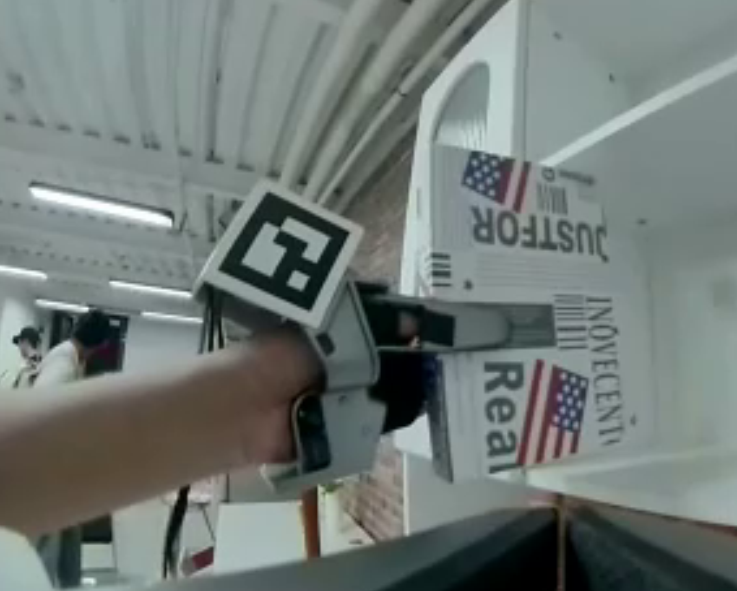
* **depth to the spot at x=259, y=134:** 2.857 m
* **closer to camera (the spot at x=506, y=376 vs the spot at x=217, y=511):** the spot at x=506, y=376
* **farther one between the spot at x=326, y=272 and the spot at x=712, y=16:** the spot at x=712, y=16
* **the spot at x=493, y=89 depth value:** 0.476 m
